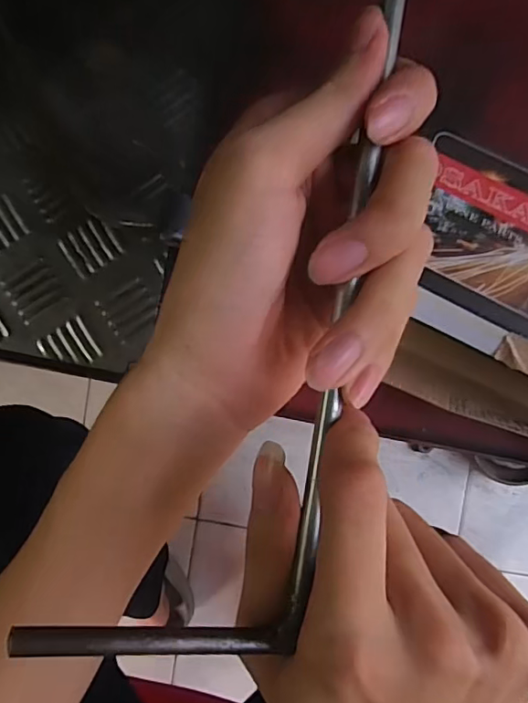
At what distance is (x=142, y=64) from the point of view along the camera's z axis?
38.6 cm

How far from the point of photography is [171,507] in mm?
208

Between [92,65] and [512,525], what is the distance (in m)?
0.810

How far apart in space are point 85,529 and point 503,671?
0.144 meters

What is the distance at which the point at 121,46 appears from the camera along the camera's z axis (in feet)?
1.268

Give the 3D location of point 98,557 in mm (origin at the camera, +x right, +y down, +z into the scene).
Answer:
(-65, 82, 197)

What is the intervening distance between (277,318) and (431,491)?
0.737 m

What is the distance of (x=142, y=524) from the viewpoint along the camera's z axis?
0.671 ft

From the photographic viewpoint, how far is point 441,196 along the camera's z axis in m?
0.308

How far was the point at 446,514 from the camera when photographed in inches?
32.45

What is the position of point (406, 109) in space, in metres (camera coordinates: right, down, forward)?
(0.040, -0.067, 0.167)

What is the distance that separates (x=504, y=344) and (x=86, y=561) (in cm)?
22.8

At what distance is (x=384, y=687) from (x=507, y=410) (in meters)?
0.240

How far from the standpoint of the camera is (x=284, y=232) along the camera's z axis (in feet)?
0.521

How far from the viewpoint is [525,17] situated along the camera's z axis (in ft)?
1.265

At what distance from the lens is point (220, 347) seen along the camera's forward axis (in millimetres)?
163

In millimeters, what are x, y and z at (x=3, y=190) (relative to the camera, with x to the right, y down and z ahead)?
(-181, -105, 382)

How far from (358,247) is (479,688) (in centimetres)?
12.4
